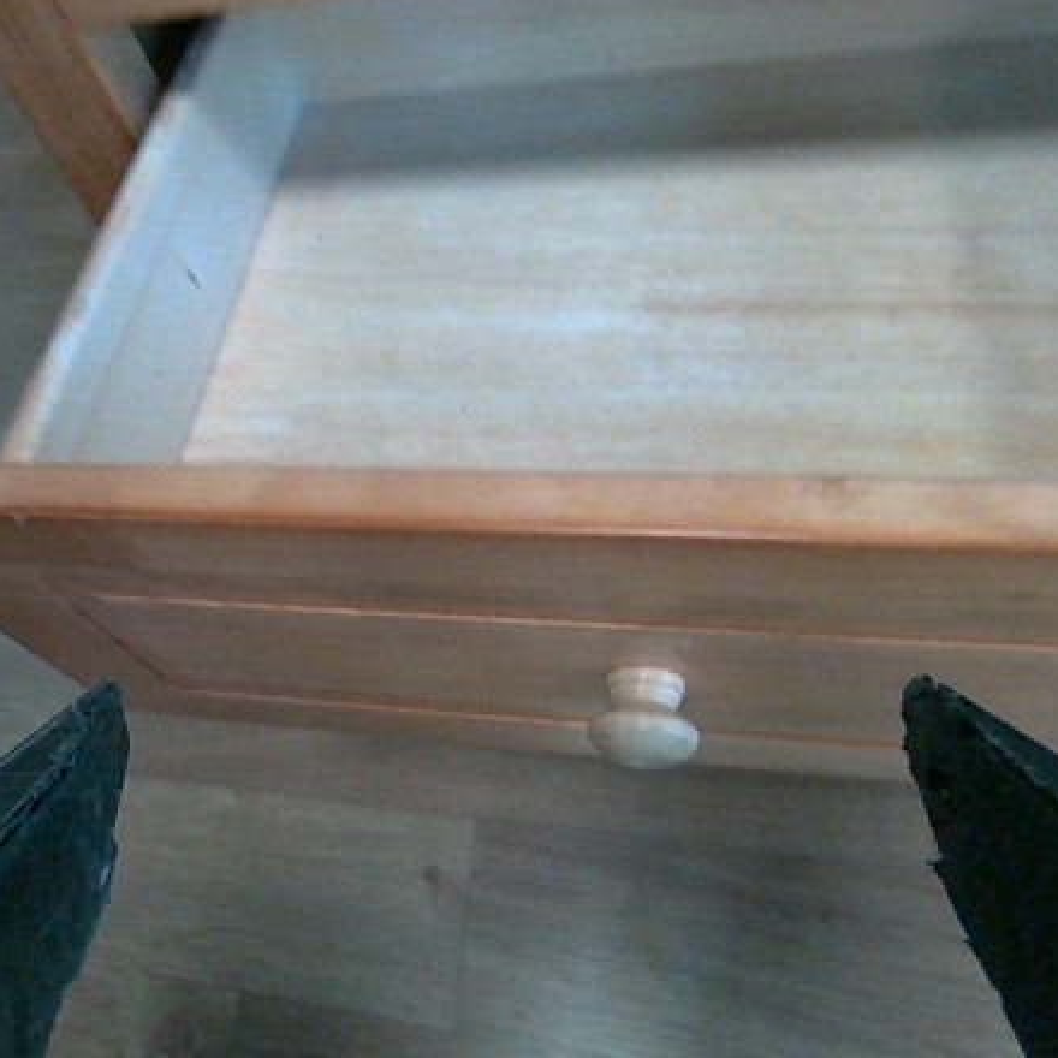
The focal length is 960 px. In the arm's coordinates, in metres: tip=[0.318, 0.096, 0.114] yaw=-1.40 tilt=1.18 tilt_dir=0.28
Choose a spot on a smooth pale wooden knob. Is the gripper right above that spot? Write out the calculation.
Smooth pale wooden knob: pixel (645, 715)
Where the gripper would land: (619, 985)
Error right in the image ≈ 0.015 m
Error up in the image ≈ 0.046 m
Image right, in the arm's axes = (cos(yaw), sin(yaw)) = (cos(-1.40), sin(-1.40)) = (0.170, -0.985)
Image up, in the arm's axes = (-sin(yaw), cos(yaw)) = (0.985, 0.170)
Move = error right × image right + error up × image up = 0.015 × (0.170, -0.985) + 0.046 × (0.985, 0.170) = (0.048, -0.007) m
New position = tip + move = (0.318, 0.096) + (0.048, -0.007) = (0.366, 0.089) m
Distance to move = √(0.048² + (-0.007)²) = 0.049 m
Lined up (within 0.02 m)? 0.049 ≥ 0.02, so no
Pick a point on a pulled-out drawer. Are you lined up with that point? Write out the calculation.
Pulled-out drawer: pixel (660, 335)
Where the gripper would land: (619, 985)
Error right in the image ≈ 0.037 m
Error up in the image ≈ 0.197 m
Image right, in the arm's axes = (cos(yaw), sin(yaw)) = (cos(-1.40), sin(-1.40)) = (0.170, -0.985)
Image up, in the arm's axes = (-sin(yaw), cos(yaw)) = (0.985, 0.170)
Move = error right × image right + error up × image up = 0.037 × (0.170, -0.985) + 0.197 × (0.985, 0.170) = (0.200, -0.003) m
New position = tip + move = (0.318, 0.096) + (0.200, -0.003) = (0.518, 0.093) m
Distance to move = √(0.200² + (-0.003)²) = 0.200 m
Lined up (within 0.02 m)? 0.200 ≥ 0.02, so no
